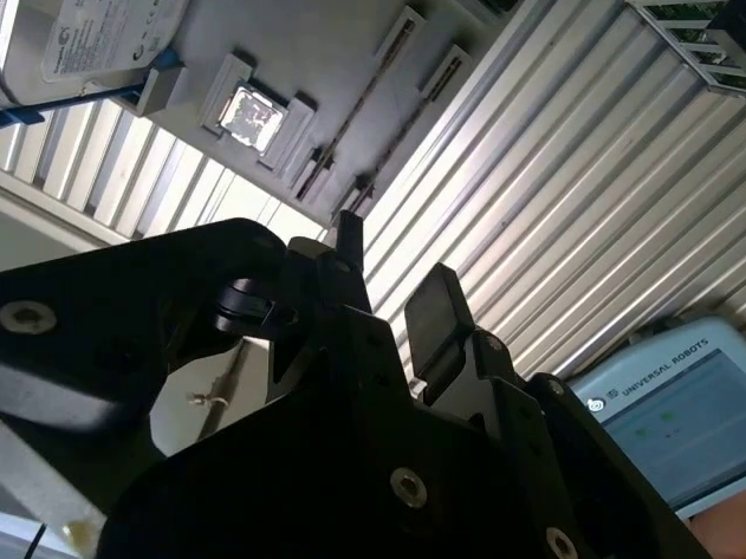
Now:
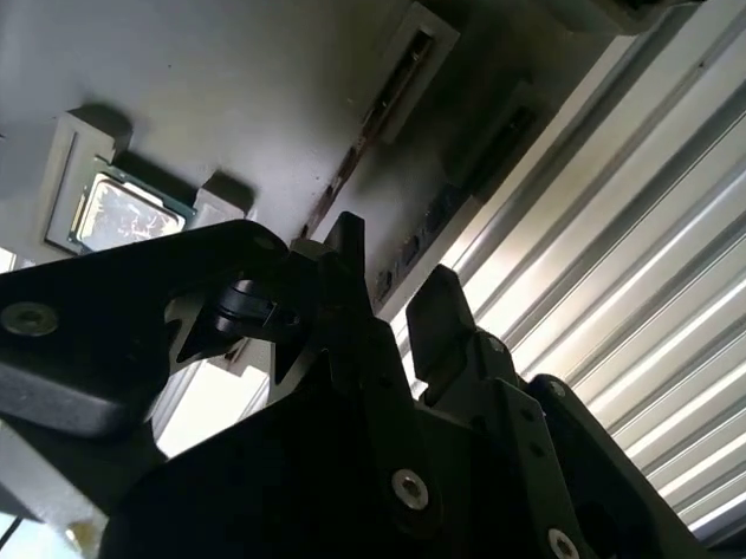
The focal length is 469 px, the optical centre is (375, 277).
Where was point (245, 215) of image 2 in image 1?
[313, 114]
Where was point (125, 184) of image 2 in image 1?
[253, 94]
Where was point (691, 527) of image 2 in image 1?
[578, 352]
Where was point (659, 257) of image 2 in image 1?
[540, 152]
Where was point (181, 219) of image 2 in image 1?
[280, 114]
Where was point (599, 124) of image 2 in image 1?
[502, 73]
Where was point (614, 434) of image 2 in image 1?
[524, 275]
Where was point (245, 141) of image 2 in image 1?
[316, 73]
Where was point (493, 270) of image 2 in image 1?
[447, 157]
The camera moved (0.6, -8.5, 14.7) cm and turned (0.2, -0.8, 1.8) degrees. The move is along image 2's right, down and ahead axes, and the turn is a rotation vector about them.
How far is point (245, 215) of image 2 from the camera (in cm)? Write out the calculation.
In image 1: (313, 114)
Lens distortion: small
Corrected for the turn = (313, 114) rotated by (-0.2, 0.8, -1.8) degrees = (315, 118)
Disparity in y = 118 - 215 = -97 px
Pixels from centre = 118 - 277 = -159 px
Depth = (focal length * move down - pixels from centre * move ahead) / disparity = (469 * (-8.5) - (-159) * 14.7) / (-97) = (-3986.5 - (-2337.3)) / (-97) = -1649.2 / (-97) = 17.0 cm
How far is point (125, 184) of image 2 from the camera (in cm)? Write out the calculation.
In image 1: (253, 94)
Lens distortion: small
Corrected for the turn = (253, 94) rotated by (-0.2, 0.8, -1.8) degrees = (254, 100)
Disparity in x = 254 - 125 = 129 px
Pixels from centre = 254 - 375 = -121 px
Depth = (focal length * move right - pixels from centre * move ahead) / disparity = (469 * 0.6 - (-121) * 14.7) / 129 = (281.4 - (-1778.7)) / 129 = 2060.1 / 129 = 16.0 cm
